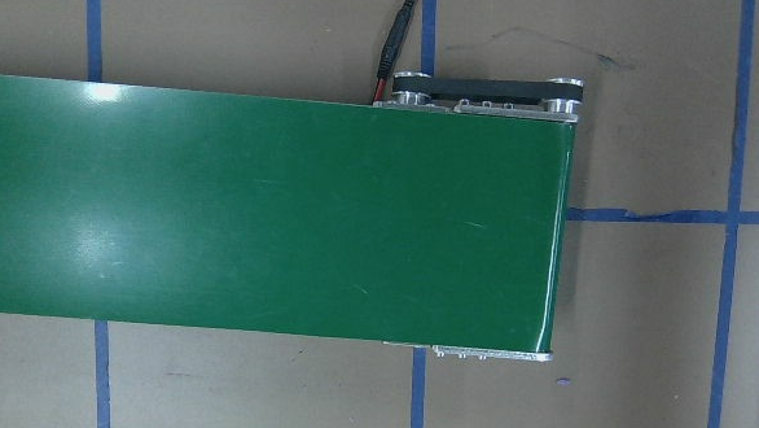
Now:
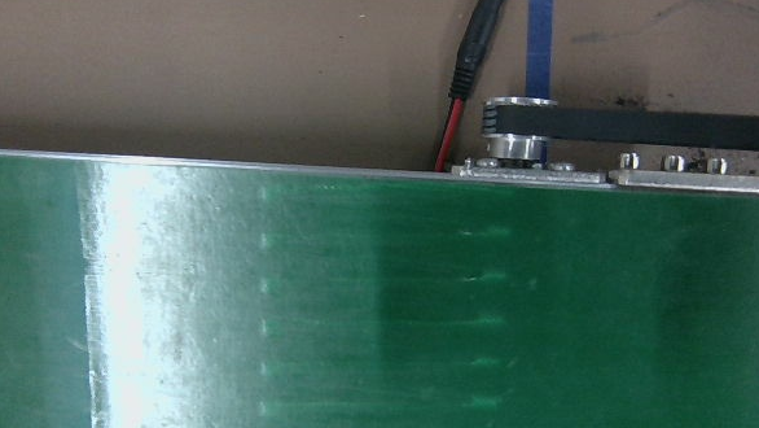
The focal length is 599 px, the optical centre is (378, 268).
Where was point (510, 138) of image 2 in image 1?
[407, 93]
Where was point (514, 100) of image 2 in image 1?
[409, 74]
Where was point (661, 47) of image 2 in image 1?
[495, 54]
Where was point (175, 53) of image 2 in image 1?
[218, 45]
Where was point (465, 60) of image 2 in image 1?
[386, 56]
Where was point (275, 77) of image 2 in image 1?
[276, 61]
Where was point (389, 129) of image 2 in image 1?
[341, 94]
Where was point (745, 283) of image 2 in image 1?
[520, 165]
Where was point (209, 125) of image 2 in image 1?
[236, 87]
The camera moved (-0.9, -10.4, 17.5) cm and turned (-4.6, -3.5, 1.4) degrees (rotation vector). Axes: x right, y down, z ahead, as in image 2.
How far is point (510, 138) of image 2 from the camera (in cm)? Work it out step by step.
Match in image 1: (407, 93)
Lens distortion: small
Corrected for the turn = (407, 93) rotated by (4.6, 3.5, -1.4) degrees = (440, 37)
Shift in y = 37 − 138 = -101 px
Pixels from centre = 37 − 268 = -231 px
Depth = (focal length × move down − pixels from centre × move ahead) ÷ shift = (599 × (-10.4) − (-231) × 17.5) ÷ (-101) = (-6229.6 − (-4042.5)) ÷ (-101) = -2187.1 ÷ (-101) = 21.7 cm
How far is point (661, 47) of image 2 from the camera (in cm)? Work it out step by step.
Match in image 1: (495, 54)
Lens distortion: small
Corrected for the turn = (495, 54) rotated by (4.6, 3.5, -1.4) degrees = (532, -9)
Shift in x = 532 − 661 = -129 px
Pixels from centre = 532 − 378 = 154 px
Depth = (focal length × move right − pixels from centre × move ahead) ÷ shift = (599 × (-0.9) − 154 × 17.5) ÷ (-129) = (-539.1 − 2695) ÷ (-129) = -3234.1 ÷ (-129) = 25.1 cm
